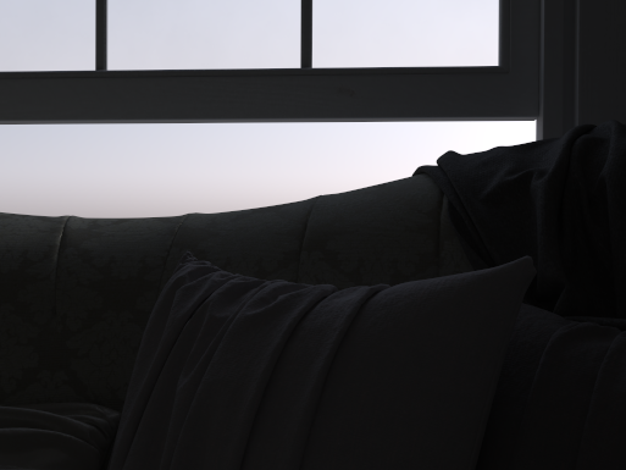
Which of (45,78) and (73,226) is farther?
(45,78)

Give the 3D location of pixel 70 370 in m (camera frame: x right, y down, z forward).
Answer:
(-0.35, 0.20, 1.56)

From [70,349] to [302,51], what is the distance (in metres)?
0.92

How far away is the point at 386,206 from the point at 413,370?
1.63ft

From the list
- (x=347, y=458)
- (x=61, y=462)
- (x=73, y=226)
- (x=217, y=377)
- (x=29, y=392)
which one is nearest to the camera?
(x=347, y=458)

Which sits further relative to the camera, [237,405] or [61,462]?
[61,462]

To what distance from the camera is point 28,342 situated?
62.0 inches

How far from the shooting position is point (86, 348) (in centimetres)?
156

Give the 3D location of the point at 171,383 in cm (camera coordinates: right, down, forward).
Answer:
(-17, 18, 133)

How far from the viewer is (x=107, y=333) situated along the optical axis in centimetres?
157

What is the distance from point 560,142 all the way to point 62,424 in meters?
0.81

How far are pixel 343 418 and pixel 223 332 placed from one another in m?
0.21

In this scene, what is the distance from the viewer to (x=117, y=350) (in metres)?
1.56

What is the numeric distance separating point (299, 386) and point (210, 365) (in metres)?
0.13

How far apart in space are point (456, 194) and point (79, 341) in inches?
23.2

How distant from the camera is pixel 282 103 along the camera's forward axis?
2212mm

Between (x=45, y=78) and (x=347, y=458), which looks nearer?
(x=347, y=458)

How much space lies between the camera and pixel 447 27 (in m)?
2.22

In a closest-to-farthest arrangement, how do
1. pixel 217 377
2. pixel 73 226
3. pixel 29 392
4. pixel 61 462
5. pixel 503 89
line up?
pixel 217 377 < pixel 61 462 < pixel 29 392 < pixel 73 226 < pixel 503 89

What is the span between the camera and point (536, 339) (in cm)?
128

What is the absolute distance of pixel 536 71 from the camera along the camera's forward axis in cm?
218

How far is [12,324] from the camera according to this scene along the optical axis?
158cm

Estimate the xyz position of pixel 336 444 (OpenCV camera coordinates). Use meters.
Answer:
(0.02, 0.22, 1.15)
